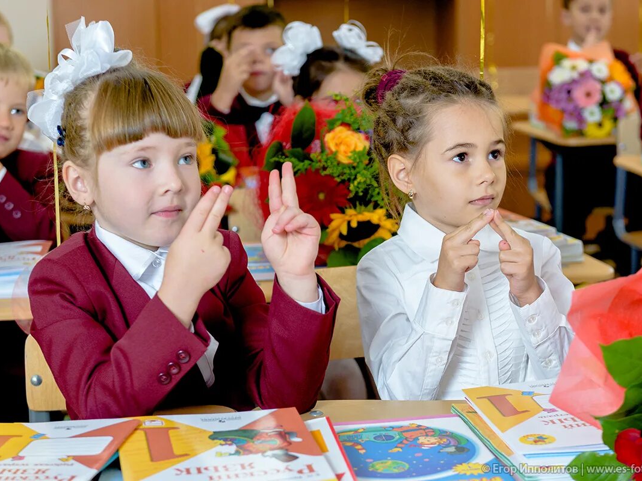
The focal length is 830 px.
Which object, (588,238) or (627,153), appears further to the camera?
(588,238)

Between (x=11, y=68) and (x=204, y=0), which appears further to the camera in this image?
(x=204, y=0)

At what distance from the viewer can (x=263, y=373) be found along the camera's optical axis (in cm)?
127

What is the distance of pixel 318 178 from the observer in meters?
1.96

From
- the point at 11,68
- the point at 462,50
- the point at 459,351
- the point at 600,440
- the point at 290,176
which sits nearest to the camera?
the point at 600,440

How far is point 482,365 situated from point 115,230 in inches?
26.6

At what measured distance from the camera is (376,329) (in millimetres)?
1531

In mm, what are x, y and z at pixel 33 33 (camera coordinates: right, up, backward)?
(-1149, 830, -3309)

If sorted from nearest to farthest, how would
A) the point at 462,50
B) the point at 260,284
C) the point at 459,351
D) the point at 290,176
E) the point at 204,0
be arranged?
the point at 290,176 < the point at 459,351 < the point at 260,284 < the point at 462,50 < the point at 204,0

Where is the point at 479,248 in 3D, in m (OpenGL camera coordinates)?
(0.25, -0.01, -1.32)

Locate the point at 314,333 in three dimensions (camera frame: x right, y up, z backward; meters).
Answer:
(-0.01, -0.13, -1.17)

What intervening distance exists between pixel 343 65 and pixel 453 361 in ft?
5.94

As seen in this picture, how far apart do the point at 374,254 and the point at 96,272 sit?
0.55 metres

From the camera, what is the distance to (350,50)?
3.07 meters

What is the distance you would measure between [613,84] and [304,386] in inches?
168

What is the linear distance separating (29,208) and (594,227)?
425 cm

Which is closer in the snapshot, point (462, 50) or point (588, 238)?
point (462, 50)

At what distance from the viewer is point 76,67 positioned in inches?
51.6

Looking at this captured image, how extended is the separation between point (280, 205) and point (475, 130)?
48 cm

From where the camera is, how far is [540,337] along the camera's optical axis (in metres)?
1.37

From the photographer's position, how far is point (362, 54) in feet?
9.96

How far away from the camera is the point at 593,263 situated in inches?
86.6

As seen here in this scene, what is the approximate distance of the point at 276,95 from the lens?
3728mm
